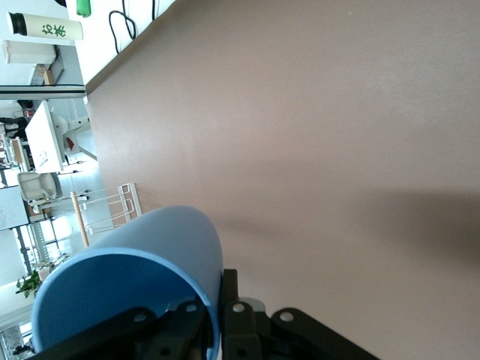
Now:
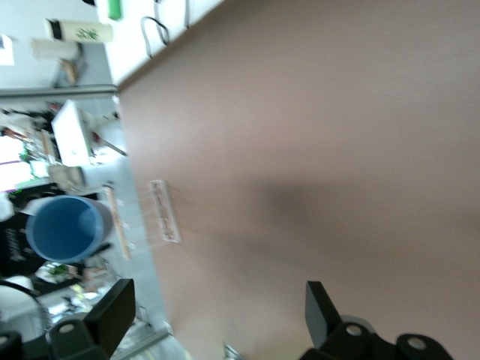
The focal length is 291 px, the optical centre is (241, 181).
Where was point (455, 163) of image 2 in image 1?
[422, 147]
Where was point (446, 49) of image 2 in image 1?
[409, 25]
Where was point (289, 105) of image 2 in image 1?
[255, 95]
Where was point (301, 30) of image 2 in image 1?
[265, 15]
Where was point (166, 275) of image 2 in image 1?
hidden
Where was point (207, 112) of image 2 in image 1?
[174, 108]
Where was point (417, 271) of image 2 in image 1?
[386, 267]
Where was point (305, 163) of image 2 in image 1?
[272, 156]
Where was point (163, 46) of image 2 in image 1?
[129, 40]
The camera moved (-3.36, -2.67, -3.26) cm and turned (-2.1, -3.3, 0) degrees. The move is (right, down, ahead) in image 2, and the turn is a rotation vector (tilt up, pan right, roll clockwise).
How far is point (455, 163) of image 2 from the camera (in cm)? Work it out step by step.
Match in image 1: (422, 147)
Lens distortion: small
With the camera's turn undone = (422, 147) rotated by (2.1, 3.3, 0) degrees = (447, 135)
Parallax in y = 135 − 163 = -28 px
Pixels from centre = 135 − 181 = -46 px
Depth = (focal length × move down − pixels from centre × move ahead) ÷ parallax = (291 × (-2.67) − (-46) × (-3.26)) ÷ (-28) = (-776.97 − 149.96) ÷ (-28) = -926.93 ÷ (-28) = 33.1 cm
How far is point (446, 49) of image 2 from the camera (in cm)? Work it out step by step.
Match in image 1: (409, 25)
Lens distortion: small
With the camera's turn undone = (409, 25) rotated by (2.1, 3.3, 0) degrees = (436, 5)
Parallax in y = 5 − 49 = -44 px
Pixels from centre = 5 − 181 = -176 px
Depth = (focal length × move down − pixels from centre × move ahead) ÷ parallax = (291 × (-2.67) − (-176) × (-3.26)) ÷ (-44) = (-776.97 − 573.76) ÷ (-44) = -1350.73 ÷ (-44) = 30.7 cm
